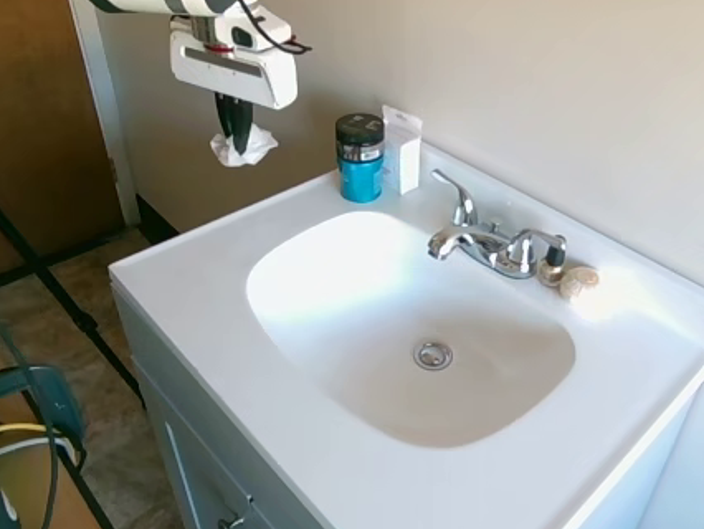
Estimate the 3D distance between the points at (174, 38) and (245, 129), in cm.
15.4
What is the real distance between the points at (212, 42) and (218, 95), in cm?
9.8
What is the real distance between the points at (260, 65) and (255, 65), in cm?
2.2
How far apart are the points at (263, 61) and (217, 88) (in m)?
0.113
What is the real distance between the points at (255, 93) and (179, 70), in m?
0.145
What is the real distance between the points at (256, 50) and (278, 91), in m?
0.059
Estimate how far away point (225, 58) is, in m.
0.851
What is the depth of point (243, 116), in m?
0.901
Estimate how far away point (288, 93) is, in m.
0.843
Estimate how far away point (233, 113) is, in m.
0.896
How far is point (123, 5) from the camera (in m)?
0.721
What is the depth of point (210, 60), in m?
0.868
